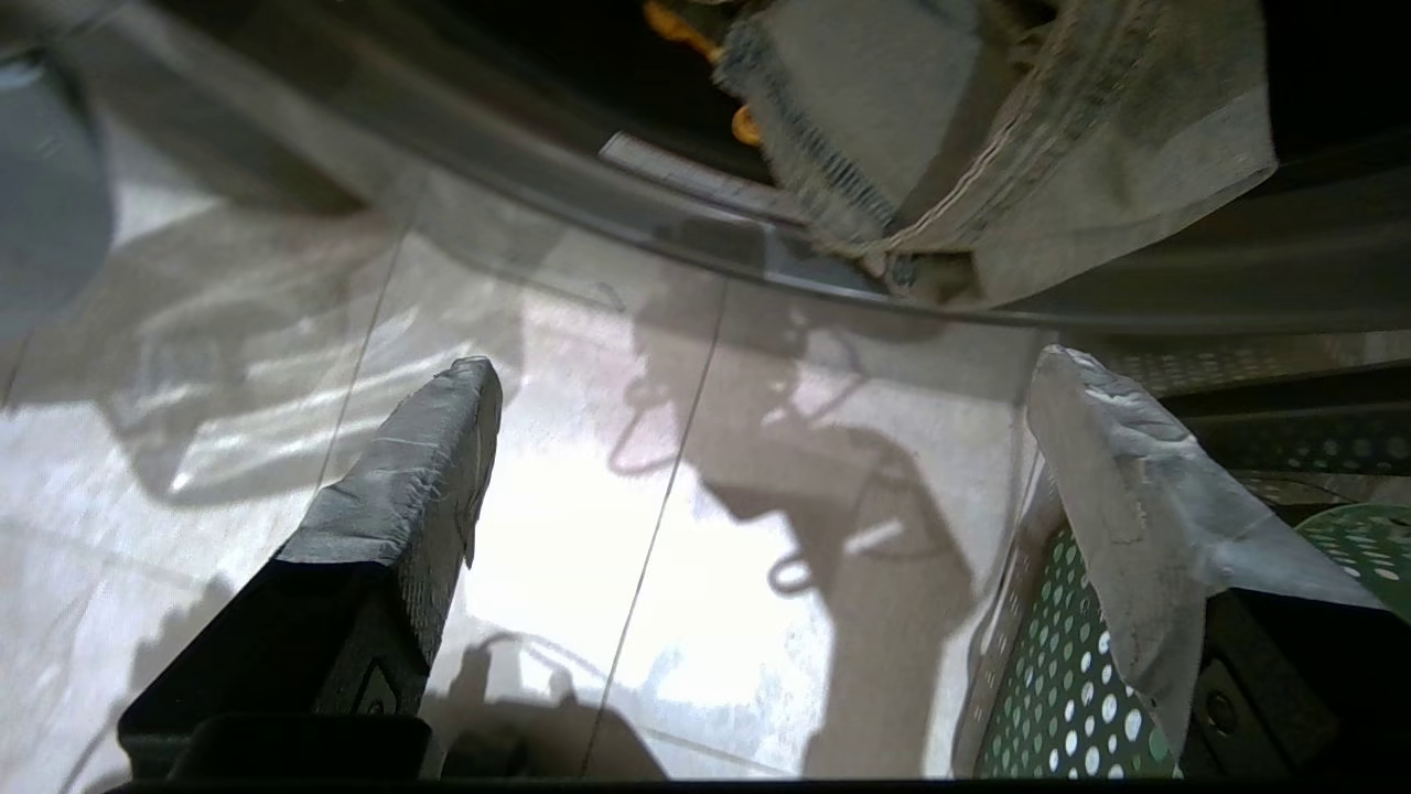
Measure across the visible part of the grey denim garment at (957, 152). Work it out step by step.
Real span ≈ 17.3 cm
Edges: (764, 152), (1273, 152)
Span in the image = 1273 − 764 = 509 px
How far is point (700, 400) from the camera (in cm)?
72.7
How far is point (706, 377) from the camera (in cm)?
72.9
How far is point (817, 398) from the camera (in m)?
0.726
